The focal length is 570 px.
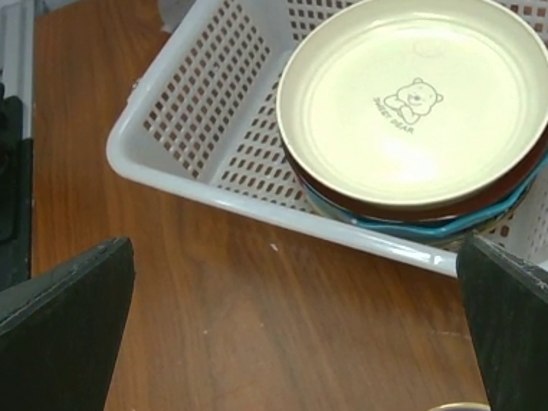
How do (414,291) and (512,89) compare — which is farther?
(414,291)

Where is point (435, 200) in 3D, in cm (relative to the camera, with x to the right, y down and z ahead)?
(10.3, -0.3, 35.6)

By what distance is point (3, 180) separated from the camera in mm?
592

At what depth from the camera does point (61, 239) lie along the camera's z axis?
55.1 centimetres

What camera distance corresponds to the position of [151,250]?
515 mm

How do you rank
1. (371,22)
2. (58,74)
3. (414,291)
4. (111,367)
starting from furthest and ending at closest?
(58,74)
(371,22)
(414,291)
(111,367)

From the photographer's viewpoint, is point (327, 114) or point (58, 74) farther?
point (58, 74)

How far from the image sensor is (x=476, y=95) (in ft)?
1.327

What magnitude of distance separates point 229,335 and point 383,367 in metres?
0.123

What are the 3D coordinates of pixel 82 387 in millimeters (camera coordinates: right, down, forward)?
(-39, 37, 119)

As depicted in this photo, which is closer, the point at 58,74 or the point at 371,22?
the point at 371,22

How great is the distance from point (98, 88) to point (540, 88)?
472 mm

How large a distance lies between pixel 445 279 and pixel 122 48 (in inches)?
18.29

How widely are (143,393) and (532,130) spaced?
34.6 centimetres

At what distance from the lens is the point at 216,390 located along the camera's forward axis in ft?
1.428

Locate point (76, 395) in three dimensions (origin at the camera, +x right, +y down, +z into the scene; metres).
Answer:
(-0.039, 0.038, 0.116)

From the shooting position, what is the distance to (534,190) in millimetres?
414

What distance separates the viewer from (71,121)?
632 mm

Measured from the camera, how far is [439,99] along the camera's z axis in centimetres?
41.5

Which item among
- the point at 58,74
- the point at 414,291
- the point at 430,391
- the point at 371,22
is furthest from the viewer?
the point at 58,74

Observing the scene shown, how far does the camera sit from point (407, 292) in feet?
1.414

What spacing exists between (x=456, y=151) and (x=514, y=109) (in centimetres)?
5.0

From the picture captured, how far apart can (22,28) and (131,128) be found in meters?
0.402
